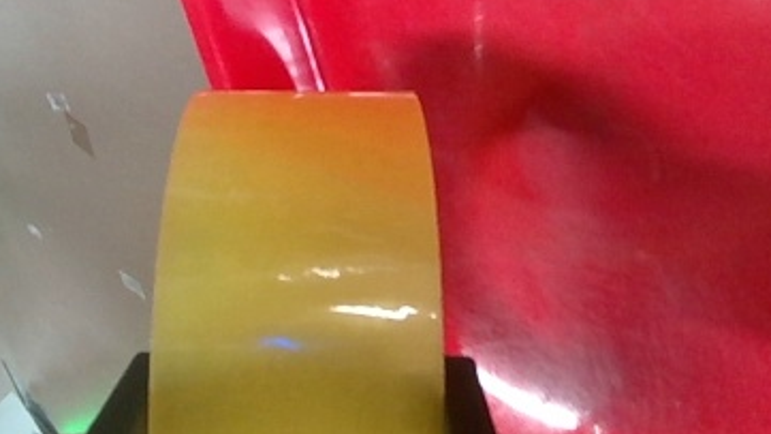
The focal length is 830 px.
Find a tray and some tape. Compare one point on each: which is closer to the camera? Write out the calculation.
Tray: at (701, 11), depth ≈ 16.2 cm
Tape: at (295, 287), depth ≈ 13.0 cm
Depths: 13.0 < 16.2
Closer to the camera: tape
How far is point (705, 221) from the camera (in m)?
0.181
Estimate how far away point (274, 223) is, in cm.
13.5
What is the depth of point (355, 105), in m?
0.159
